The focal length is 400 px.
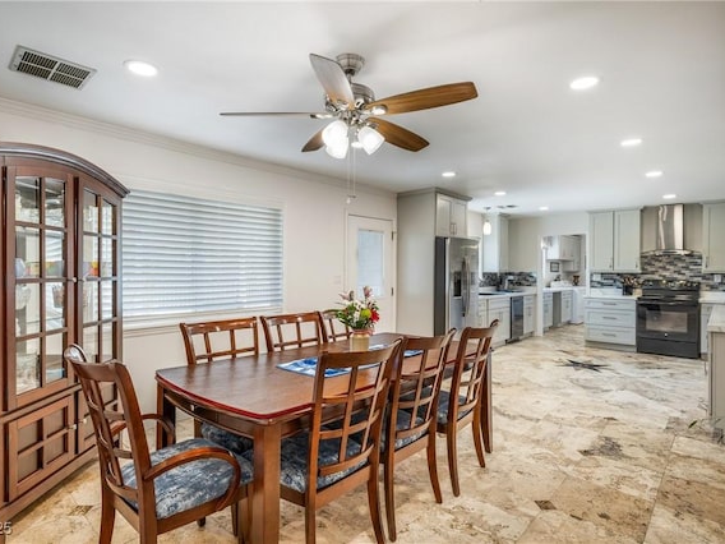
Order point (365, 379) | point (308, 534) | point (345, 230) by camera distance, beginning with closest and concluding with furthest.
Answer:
point (308, 534) < point (365, 379) < point (345, 230)

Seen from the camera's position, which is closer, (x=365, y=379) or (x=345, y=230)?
(x=365, y=379)

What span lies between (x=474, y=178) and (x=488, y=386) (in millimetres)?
2636

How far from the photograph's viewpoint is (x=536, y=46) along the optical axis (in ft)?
6.41

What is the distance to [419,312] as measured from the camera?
18.1 ft

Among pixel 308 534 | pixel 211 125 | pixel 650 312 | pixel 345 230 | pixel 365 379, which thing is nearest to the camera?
pixel 308 534

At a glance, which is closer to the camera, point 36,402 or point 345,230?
point 36,402

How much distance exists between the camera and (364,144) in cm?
216

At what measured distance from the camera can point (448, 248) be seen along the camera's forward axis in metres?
5.31

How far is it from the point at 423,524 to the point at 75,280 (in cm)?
241

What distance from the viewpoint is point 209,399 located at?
167 centimetres

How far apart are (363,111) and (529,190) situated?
4.06 metres

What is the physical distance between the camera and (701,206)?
20.7ft

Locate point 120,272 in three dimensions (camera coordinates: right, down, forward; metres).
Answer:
(-1.77, 0.00, 2.88)

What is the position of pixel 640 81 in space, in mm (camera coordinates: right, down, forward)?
(1561, -1075, 2319)

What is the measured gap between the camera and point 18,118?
8.30 feet

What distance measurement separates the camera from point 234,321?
103 inches

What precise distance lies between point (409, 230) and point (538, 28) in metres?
3.81

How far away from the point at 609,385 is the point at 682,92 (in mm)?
3343

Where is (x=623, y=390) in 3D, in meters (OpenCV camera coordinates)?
(2.84, 1.29, 4.48)

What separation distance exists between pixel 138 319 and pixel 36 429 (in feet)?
4.04

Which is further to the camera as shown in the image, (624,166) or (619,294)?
(619,294)

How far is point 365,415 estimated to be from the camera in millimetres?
2254
